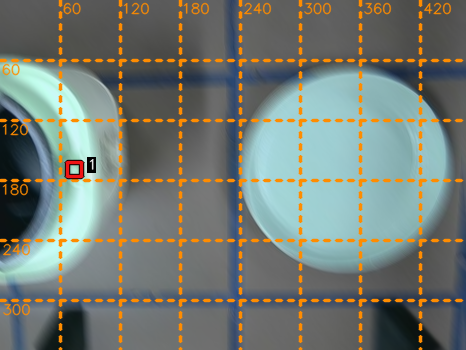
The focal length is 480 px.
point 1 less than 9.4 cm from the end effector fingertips no
